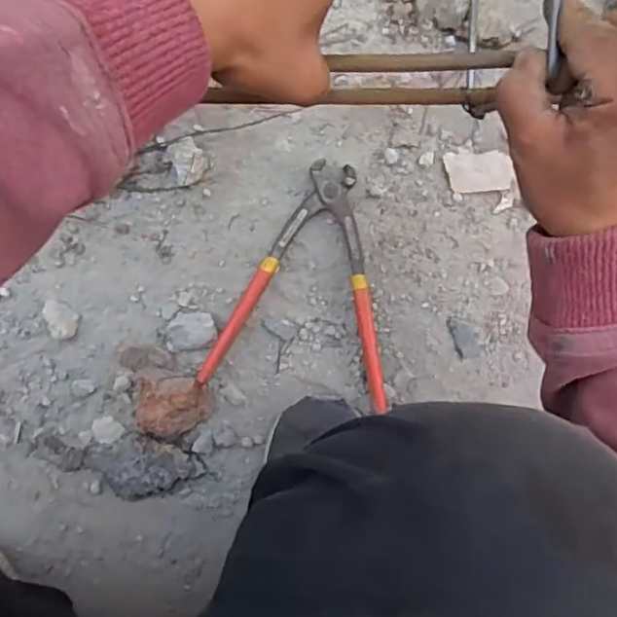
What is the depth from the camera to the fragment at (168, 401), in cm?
51.3
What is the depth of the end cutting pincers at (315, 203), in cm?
50.8
